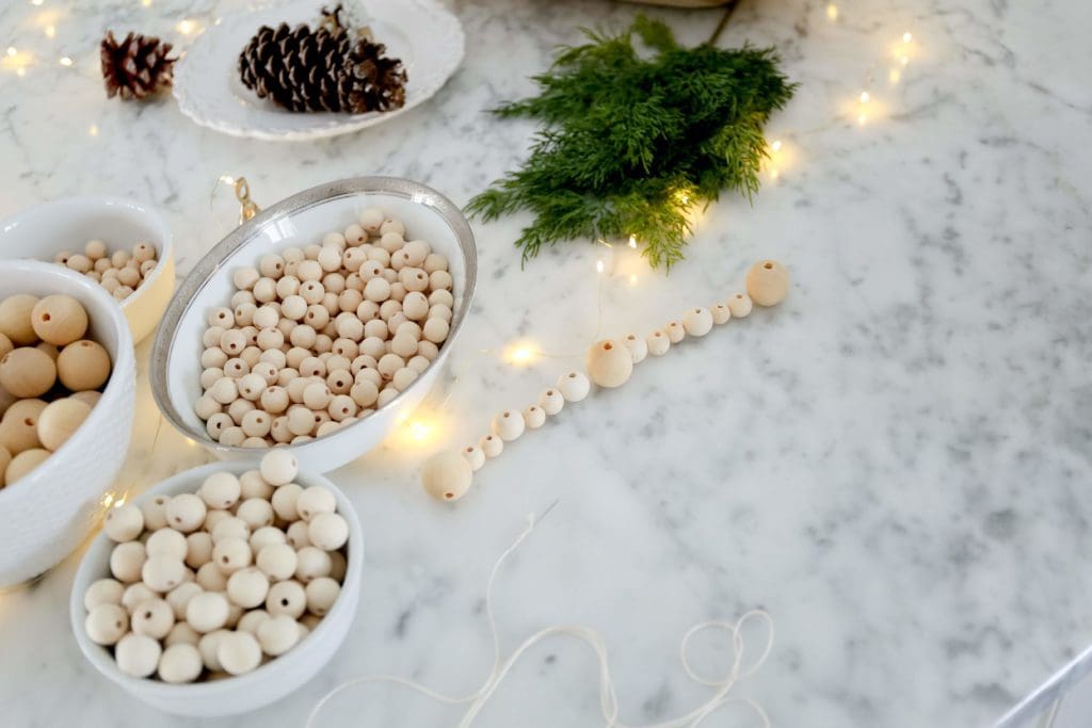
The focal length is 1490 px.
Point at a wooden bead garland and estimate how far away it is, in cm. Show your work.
Pixel: (601, 372)
Edges: (421, 484), (782, 268)
Apparent size = √((782 - 421)² + (484 - 268)²) = 421 px
Physical size ≈ 20.2 cm
Depth = focal length · physical size / apparent size = 1490 · 20.2 / 421 = 71.5 cm
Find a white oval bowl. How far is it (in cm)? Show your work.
Pixel: (304, 231)
Edges: (160, 406), (452, 203)
Apparent size = √((452 - 160)² + (406 - 203)²) = 356 px
Physical size ≈ 17.6 cm
Depth = focal length · physical size / apparent size = 1490 · 17.6 / 356 = 73.7 cm
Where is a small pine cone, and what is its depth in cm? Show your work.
Pixel: (372, 80)
Edges: (368, 41), (375, 110)
Apparent size = √((375 - 368)² + (110 - 41)²) = 69 px
Physical size ≈ 4.0 cm
Depth = focal length · physical size / apparent size = 1490 · 4.0 / 69 = 86.4 cm
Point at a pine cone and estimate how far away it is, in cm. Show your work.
Pixel: (320, 71)
Edges: (239, 55), (405, 82)
Apparent size = √((405 - 239)² + (82 - 55)²) = 168 px
Physical size ≈ 9.5 cm
Depth = focal length · physical size / apparent size = 1490 · 9.5 / 168 = 84.3 cm
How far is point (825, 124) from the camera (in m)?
0.841
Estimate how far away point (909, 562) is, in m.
0.659
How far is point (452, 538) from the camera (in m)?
0.682
